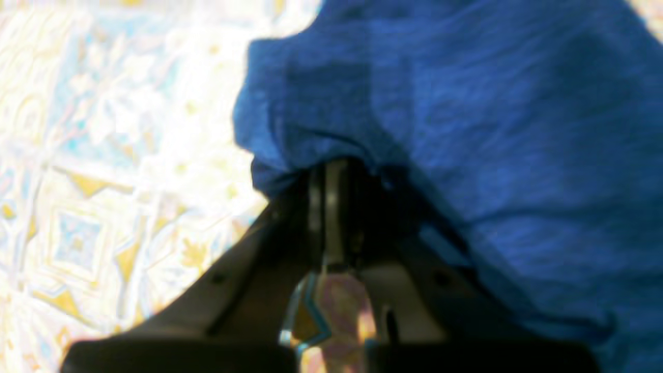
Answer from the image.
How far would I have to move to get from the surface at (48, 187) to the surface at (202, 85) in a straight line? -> About 12 cm, straight-line.
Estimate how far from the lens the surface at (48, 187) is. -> About 17 cm.
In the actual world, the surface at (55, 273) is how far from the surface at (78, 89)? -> Looks like 11 cm.
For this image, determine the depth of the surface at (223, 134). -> About 15 cm.
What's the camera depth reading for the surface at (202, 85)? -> About 16 cm.
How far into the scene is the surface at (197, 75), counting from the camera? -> Roughly 16 cm.
